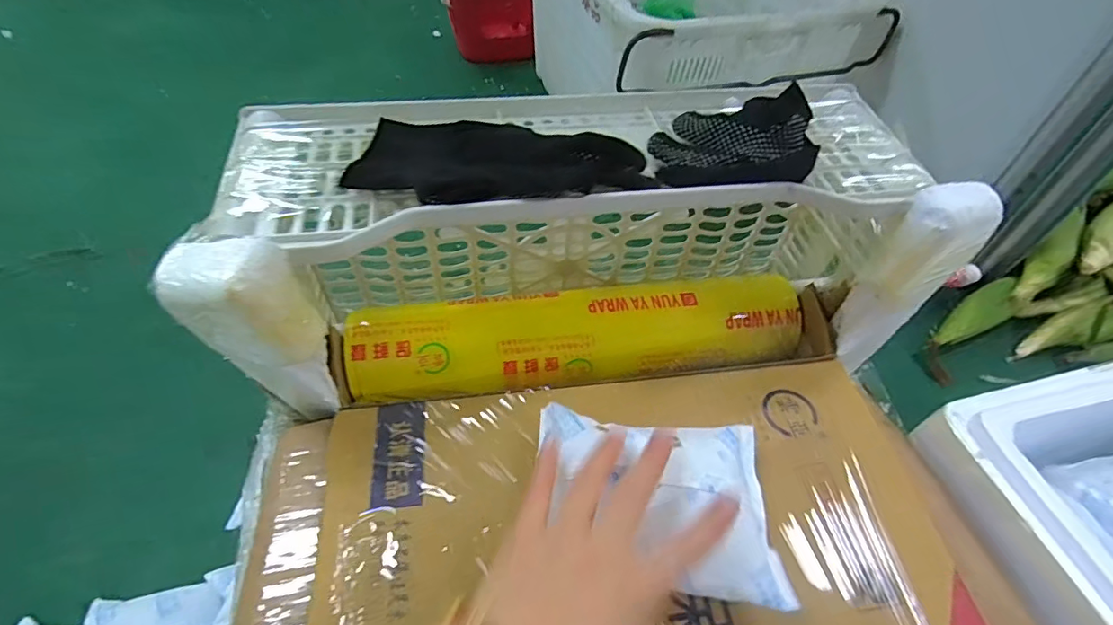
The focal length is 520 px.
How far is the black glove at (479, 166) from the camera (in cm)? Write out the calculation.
Edge pixels: (340, 176), (660, 184)
Physical size ≈ 21.8 cm
Size in pixels = √((660 - 340)² + (184 - 176)²) = 320 px
Depth = focal length × physical size / size in pixels = 520 × 21.8 / 320 = 35.4 cm
